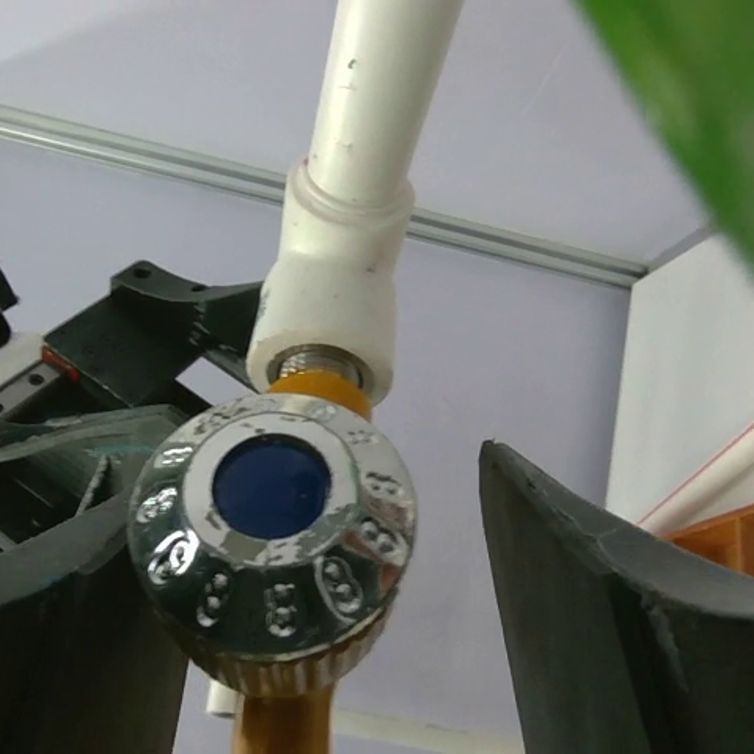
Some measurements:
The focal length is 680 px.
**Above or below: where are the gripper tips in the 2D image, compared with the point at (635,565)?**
Above.

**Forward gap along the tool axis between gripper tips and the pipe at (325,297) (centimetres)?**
3.9 centimeters.

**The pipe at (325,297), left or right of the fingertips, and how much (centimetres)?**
0.5 centimeters to the left.

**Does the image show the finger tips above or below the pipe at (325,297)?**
Below.

